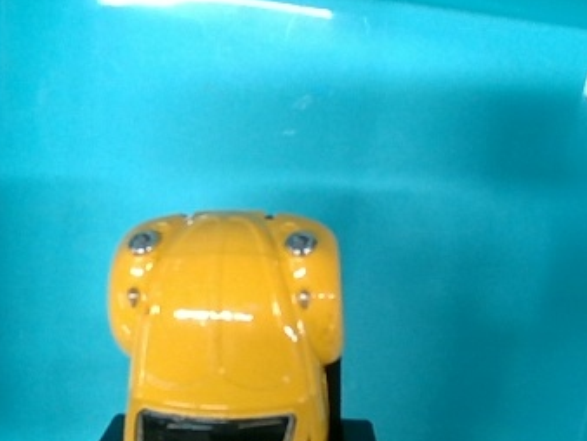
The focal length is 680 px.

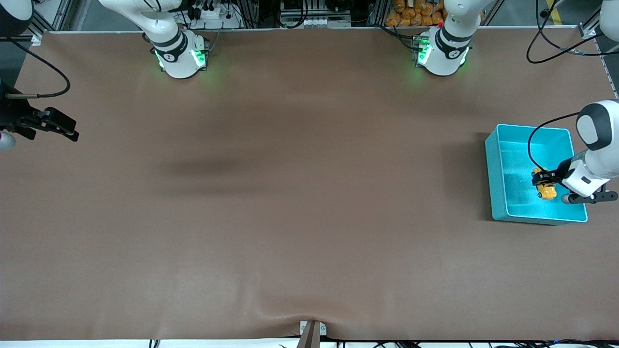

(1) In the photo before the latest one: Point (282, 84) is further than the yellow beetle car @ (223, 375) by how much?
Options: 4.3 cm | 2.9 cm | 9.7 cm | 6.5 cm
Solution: 9.7 cm
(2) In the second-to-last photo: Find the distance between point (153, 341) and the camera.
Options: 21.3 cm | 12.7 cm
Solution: 12.7 cm
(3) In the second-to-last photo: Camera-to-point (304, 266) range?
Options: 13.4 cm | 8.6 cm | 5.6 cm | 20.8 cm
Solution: 13.4 cm
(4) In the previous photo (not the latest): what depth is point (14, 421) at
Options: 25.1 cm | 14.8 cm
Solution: 25.1 cm
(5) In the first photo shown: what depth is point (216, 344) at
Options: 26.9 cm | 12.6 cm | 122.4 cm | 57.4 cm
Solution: 12.6 cm
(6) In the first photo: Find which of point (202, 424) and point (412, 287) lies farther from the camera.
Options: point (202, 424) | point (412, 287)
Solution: point (412, 287)
